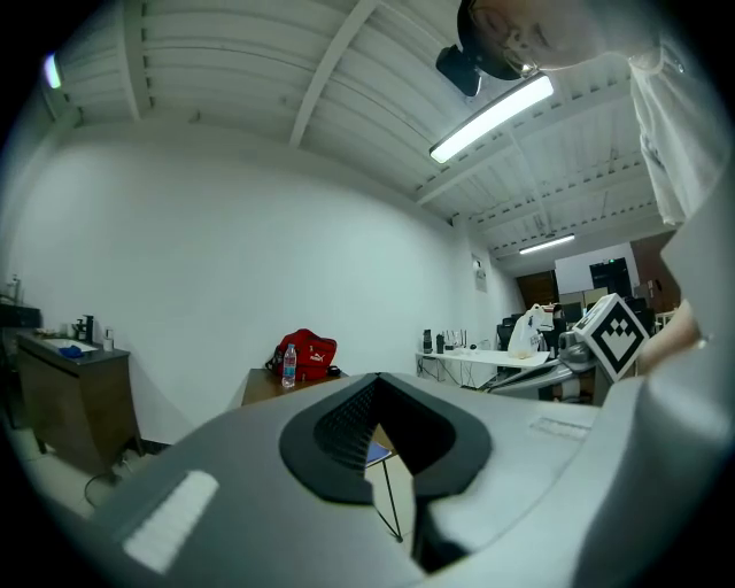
From the camera, how far is the spot at pixel (x=394, y=222)?
A: 1.88m
B: 3.69m
C: 0.96m
A

Give me the depth of the spot at pixel (x=481, y=379).
A: 3.65m
B: 2.20m
B

I'm checking: the spot at pixel (x=480, y=302) further than 1.9m from the camera?
A: Yes
B: No
A

